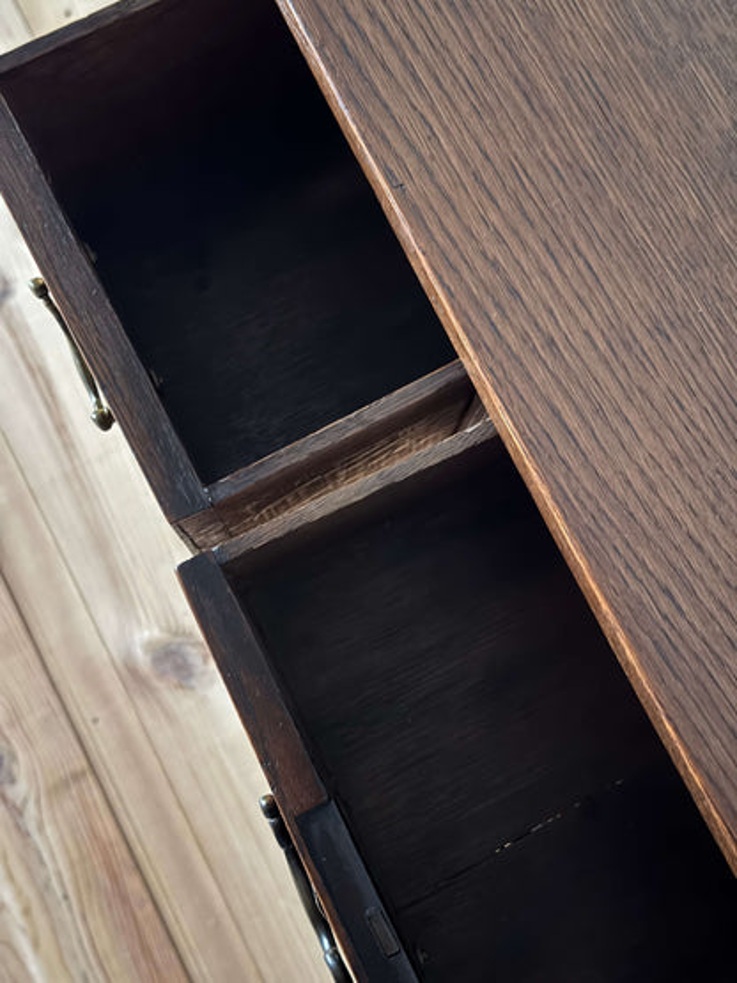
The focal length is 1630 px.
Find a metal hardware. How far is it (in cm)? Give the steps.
Position in the image: (305, 891)
Opposite edges: (264, 796), (344, 982)
Size in the image = √((344 - 264)² + (982 - 796)²) = 202 px
True size ≈ 10.5 cm
Distance from the camera = focal length · true size / size in the image = 1630 · 10.5 / 202 = 84.7 cm
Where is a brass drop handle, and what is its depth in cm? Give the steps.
Position in the image: (80, 360)
Opposite edges: (36, 277), (108, 429)
Size in the image = √((108 - 36)² + (429 - 277)²) = 168 px
True size ≈ 9.5 cm
Distance from the camera = focal length · true size / size in the image = 1630 · 9.5 / 168 = 92.2 cm
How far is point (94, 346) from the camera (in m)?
0.821
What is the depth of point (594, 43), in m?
0.752
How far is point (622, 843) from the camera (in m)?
0.877
